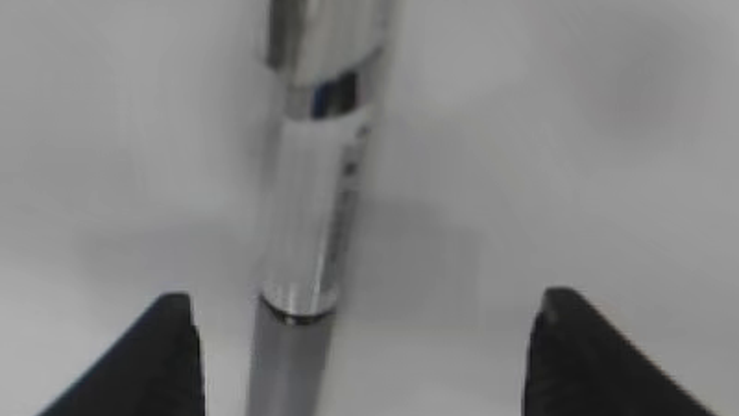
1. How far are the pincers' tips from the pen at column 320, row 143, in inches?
1.0in
